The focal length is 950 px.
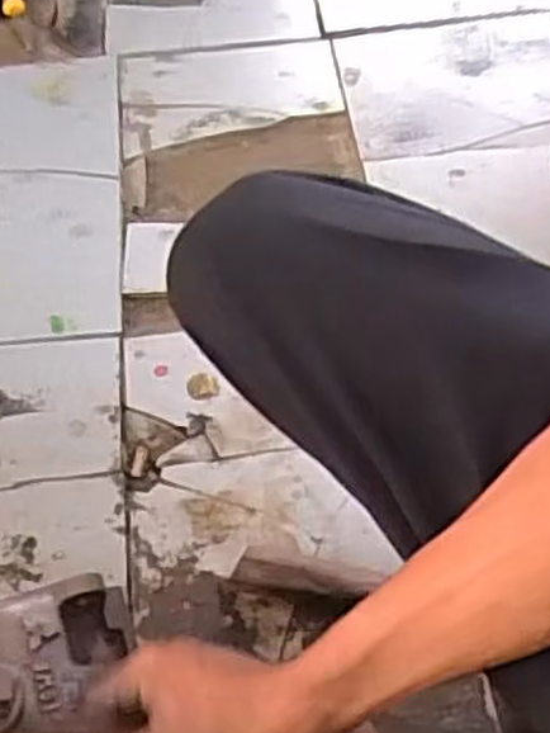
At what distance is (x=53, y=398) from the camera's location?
81.9 centimetres

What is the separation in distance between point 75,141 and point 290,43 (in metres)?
0.28

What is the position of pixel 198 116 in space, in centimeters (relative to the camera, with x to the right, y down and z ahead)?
(-8.3, -26.9, 101.1)

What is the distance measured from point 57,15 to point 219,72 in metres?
0.23

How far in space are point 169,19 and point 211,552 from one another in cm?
66.4

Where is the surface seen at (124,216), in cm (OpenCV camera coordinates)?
(-15.1, -15.1, 94.2)

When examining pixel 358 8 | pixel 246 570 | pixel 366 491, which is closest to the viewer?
pixel 366 491

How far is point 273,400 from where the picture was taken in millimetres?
519

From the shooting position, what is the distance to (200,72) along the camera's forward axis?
41.61 inches

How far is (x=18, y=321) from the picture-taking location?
0.86 metres

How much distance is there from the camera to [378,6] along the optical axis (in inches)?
43.37

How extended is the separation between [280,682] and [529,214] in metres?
0.61

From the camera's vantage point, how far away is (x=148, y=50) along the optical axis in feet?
3.52

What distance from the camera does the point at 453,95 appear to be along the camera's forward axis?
103.3cm

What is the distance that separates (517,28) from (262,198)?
0.69m

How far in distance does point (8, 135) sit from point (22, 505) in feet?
1.44

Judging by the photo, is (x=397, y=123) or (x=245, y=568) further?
(x=397, y=123)

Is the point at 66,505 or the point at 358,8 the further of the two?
the point at 358,8

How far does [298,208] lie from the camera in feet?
1.69

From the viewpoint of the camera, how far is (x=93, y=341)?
85.2cm

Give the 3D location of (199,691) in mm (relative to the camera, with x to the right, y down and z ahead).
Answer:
(-37, 159, 468)

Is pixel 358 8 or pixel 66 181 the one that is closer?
pixel 66 181

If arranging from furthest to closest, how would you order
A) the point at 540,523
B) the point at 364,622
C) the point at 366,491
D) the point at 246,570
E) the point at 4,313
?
the point at 4,313, the point at 246,570, the point at 366,491, the point at 364,622, the point at 540,523
